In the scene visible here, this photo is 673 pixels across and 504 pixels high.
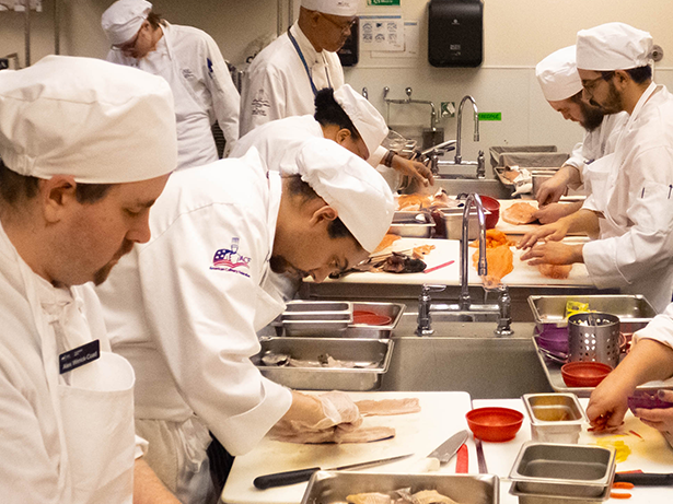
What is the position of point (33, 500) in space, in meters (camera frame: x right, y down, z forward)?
(-0.40, 0.33, 1.80)

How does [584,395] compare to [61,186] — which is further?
[584,395]

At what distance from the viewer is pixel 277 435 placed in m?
2.79

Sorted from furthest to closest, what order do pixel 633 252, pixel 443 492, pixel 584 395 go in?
pixel 633 252, pixel 584 395, pixel 443 492

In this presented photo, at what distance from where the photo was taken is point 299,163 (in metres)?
2.72

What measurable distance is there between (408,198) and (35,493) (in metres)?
4.40

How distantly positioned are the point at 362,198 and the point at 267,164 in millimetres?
1343

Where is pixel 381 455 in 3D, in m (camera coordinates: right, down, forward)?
(0.09, 0.41, 2.67)

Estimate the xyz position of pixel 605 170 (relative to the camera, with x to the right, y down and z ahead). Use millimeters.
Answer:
(1070, -326, 5112)

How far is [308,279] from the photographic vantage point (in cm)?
426

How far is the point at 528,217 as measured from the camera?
18.4ft

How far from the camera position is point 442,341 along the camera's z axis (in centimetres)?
362

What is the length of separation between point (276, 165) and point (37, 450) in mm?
2094

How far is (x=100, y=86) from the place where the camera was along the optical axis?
1.81 m

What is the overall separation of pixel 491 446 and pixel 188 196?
81 cm

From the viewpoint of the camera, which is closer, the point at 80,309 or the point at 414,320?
the point at 80,309

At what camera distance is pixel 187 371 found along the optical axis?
2.56m

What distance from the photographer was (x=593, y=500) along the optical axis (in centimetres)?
236

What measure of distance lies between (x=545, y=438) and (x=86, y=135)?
1330mm

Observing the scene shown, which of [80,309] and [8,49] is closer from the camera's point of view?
[80,309]

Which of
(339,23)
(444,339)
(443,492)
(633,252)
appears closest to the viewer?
(443,492)

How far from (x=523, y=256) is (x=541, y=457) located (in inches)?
86.1

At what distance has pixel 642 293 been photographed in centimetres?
463
